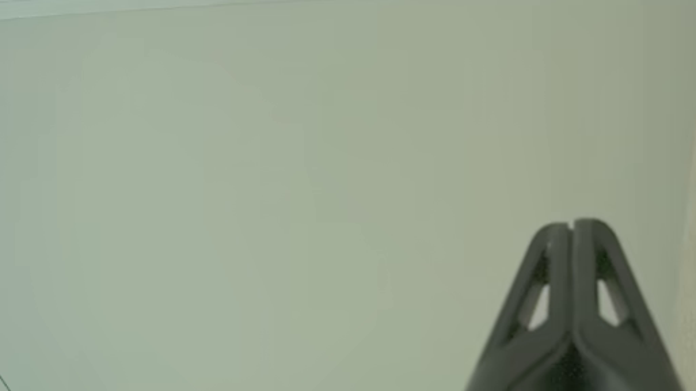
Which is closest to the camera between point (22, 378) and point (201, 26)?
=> Point (201, 26).
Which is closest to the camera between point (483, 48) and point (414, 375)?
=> Point (483, 48).
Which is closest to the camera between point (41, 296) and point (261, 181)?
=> Point (261, 181).
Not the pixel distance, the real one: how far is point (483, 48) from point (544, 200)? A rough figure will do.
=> Best guess: 0.21 m.
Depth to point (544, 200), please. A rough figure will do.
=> It's roughly 0.81 m from the lens.
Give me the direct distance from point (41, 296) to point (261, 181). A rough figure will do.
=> Around 0.36 m.
